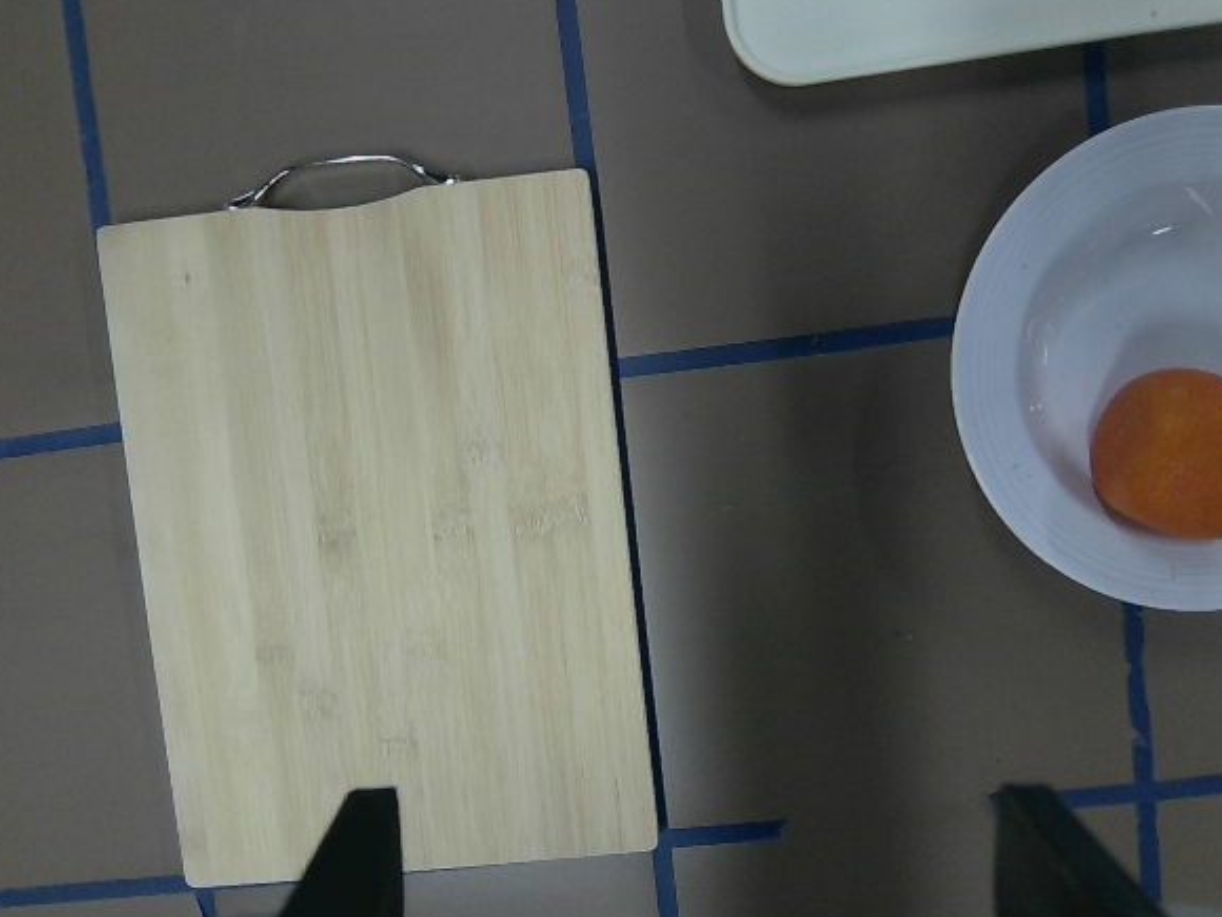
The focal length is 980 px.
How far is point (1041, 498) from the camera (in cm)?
44.3
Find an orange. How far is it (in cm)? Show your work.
Pixel: (1187, 445)
Opposite edges: (1186, 369), (1186, 536)
Size in pixels = 536 - 369 = 167 px
True size ≈ 7.2 cm
Depth = focal length * true size / size in pixels = 980 * 7.2 / 167 = 42.3 cm
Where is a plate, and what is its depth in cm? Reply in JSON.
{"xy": [1136, 262], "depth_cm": 45.2}
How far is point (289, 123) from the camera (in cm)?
47.5
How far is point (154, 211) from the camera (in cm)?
48.1
